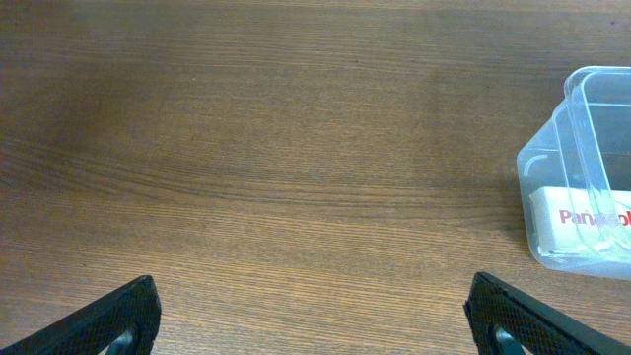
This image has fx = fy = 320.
1. Tell me the distance from the viewpoint to the spot at pixel (262, 307).
26.9 cm.
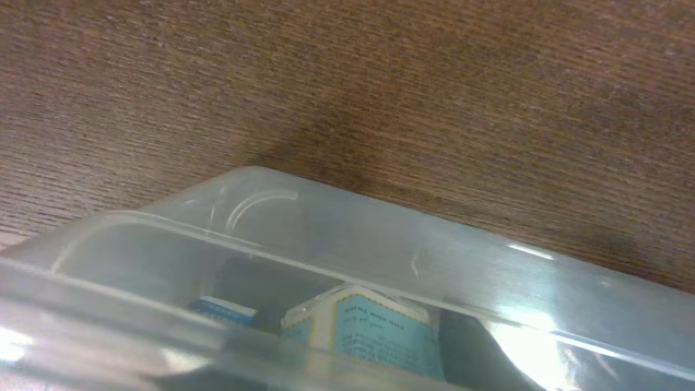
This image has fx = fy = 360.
2. Tell me the distance from the viewpoint to the spot at pixel (290, 43).
11.5 cm.
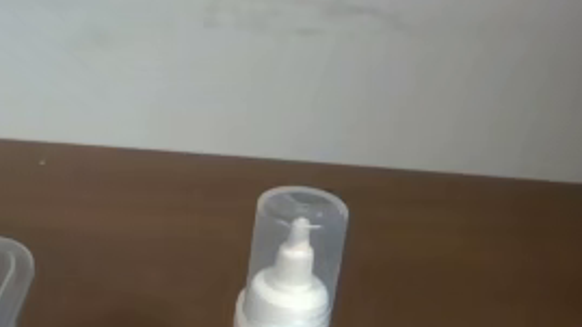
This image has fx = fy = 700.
3. Tell me the distance from the viewpoint to the spot at pixel (111, 31).
57.9 cm.
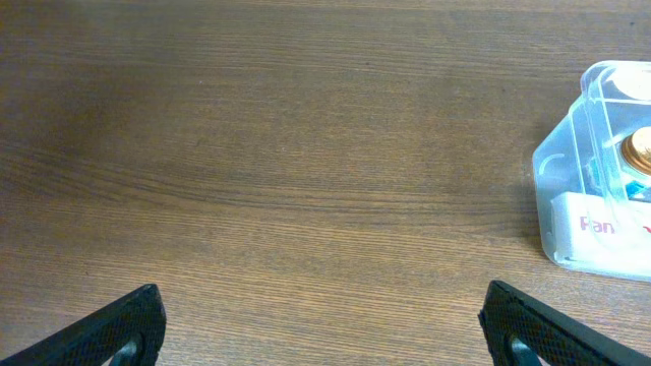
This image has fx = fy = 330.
4. Tell me the distance from the viewpoint to the spot at pixel (391, 72).
36.8 cm.
